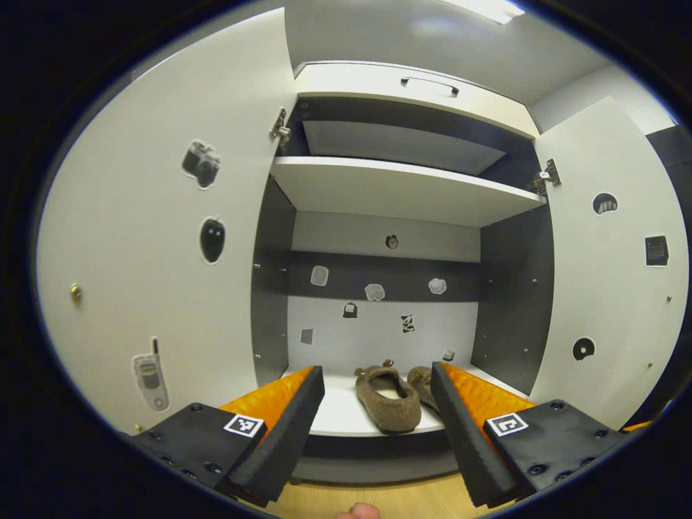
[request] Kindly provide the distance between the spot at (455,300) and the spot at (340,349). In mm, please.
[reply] about 376 mm
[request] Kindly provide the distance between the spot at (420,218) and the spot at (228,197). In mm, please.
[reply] about 507 mm
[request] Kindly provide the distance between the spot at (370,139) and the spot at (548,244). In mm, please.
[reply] about 503 mm
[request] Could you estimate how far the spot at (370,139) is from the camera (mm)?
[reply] about 516 mm
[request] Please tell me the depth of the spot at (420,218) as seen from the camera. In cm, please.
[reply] about 60 cm
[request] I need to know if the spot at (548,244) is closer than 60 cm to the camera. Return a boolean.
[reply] true
